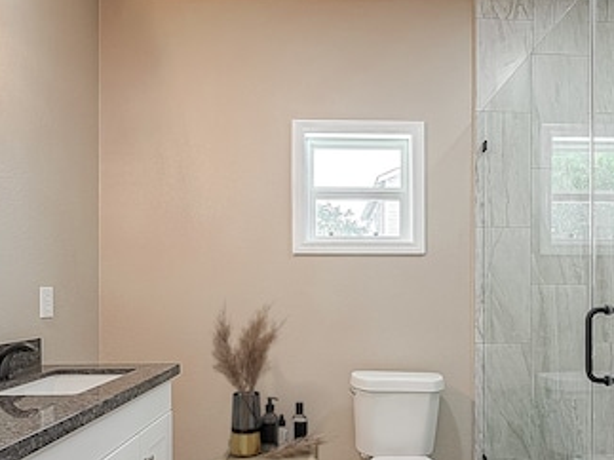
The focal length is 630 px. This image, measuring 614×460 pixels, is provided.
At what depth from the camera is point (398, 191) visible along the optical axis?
3099 millimetres

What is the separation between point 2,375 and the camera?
2043 millimetres

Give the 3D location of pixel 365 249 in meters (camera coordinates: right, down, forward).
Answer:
(0.29, 0.10, 3.05)

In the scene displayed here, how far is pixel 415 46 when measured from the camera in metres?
3.09

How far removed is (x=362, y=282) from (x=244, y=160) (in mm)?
818

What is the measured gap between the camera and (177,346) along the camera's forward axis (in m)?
3.06

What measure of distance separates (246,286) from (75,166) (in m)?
0.93

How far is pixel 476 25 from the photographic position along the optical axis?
3085mm

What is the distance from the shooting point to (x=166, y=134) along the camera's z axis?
122 inches

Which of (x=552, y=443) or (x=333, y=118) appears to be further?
(x=333, y=118)

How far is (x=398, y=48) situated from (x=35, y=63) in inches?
63.5

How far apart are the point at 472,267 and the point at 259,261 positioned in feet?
3.39

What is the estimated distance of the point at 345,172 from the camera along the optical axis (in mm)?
3119

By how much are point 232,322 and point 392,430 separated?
2.95 ft

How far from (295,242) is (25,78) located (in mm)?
1324

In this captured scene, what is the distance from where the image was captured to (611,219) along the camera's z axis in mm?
1889

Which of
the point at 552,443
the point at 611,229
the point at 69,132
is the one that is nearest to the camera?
the point at 611,229

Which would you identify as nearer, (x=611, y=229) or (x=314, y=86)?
(x=611, y=229)

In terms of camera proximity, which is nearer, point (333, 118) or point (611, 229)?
point (611, 229)

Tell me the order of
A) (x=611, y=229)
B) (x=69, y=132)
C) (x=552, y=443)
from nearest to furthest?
(x=611, y=229) < (x=552, y=443) < (x=69, y=132)

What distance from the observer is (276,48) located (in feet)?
10.2

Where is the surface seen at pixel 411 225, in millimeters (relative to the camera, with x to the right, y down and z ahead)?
(513, -22, 3058)

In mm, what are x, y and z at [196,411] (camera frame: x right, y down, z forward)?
(-521, 870, 3053)
